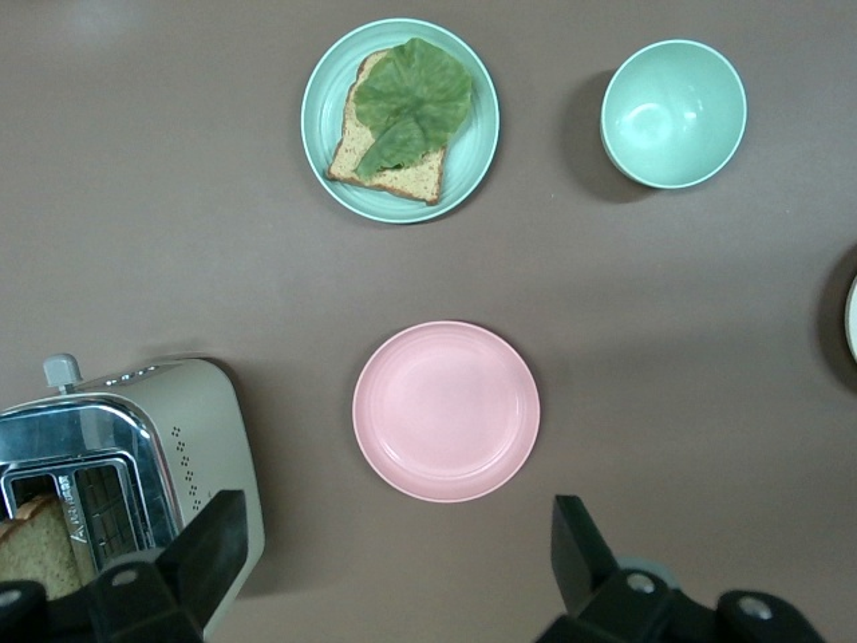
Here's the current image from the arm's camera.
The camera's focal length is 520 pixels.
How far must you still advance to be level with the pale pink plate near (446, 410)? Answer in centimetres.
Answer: 40
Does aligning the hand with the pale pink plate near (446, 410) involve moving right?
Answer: Yes.
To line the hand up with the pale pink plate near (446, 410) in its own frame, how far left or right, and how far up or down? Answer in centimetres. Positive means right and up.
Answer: 2, -6
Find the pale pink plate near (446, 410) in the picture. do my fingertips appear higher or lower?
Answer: Lower.
